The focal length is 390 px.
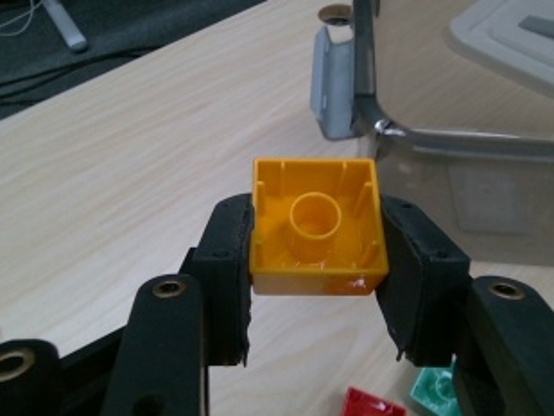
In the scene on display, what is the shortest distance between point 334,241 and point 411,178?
115 mm

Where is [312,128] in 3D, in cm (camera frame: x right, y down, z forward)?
(3.2, -7.3, 35.4)

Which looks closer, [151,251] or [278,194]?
[278,194]

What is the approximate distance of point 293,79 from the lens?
395 mm

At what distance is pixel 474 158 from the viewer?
16.4cm

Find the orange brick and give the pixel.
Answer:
[316,228]

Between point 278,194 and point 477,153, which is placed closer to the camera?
point 278,194

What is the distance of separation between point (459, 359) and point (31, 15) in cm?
209.1

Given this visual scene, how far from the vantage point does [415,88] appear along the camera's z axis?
1.247 feet

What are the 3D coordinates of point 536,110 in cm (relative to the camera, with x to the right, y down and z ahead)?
(24.2, -9.1, 35.8)

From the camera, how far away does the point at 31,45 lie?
5.015 ft

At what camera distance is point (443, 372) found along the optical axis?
22.0 cm

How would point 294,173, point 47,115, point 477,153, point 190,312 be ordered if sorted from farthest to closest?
point 47,115 > point 477,153 > point 294,173 > point 190,312

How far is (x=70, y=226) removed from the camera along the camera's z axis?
304 millimetres

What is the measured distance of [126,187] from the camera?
32.4cm

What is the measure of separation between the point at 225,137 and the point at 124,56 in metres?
1.33

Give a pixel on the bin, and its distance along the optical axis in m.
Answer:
[517,183], 0.183 m

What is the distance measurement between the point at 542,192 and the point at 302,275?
15.9 cm

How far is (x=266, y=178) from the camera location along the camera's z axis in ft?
0.36
